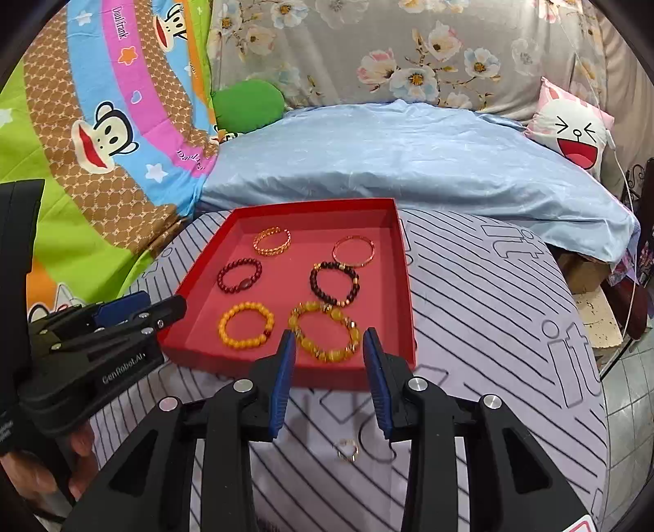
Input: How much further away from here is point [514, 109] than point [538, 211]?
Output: 35.8 centimetres
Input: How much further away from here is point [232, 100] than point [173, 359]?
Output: 62.9 centimetres
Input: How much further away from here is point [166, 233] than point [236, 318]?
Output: 18.0 centimetres
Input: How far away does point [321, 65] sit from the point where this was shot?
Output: 84.8 centimetres
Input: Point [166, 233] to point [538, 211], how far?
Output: 77.3 centimetres
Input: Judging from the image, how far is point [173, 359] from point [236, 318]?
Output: 8.7 centimetres
